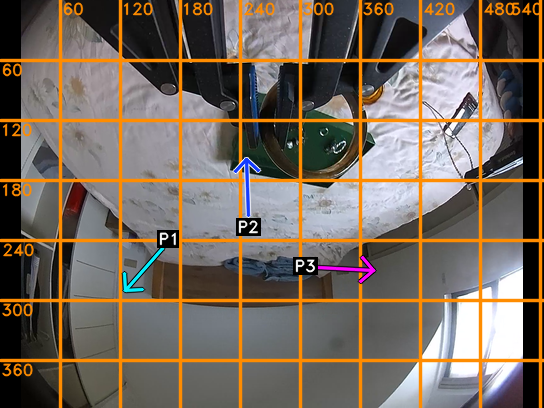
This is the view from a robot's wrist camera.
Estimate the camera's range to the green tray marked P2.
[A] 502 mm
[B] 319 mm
[A] 502 mm
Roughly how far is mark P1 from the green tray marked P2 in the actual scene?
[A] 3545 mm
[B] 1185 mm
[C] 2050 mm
[C] 2050 mm
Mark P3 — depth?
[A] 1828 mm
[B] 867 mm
[A] 1828 mm
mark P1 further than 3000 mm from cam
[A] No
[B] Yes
[A] No
